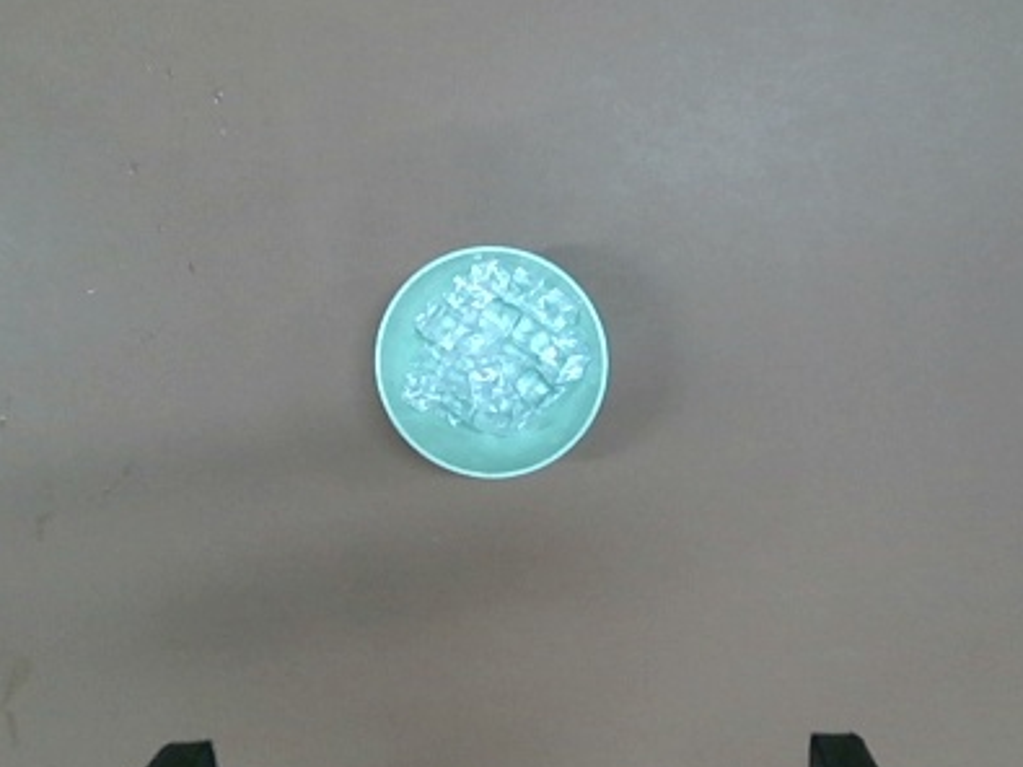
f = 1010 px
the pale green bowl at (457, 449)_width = 13.3 cm
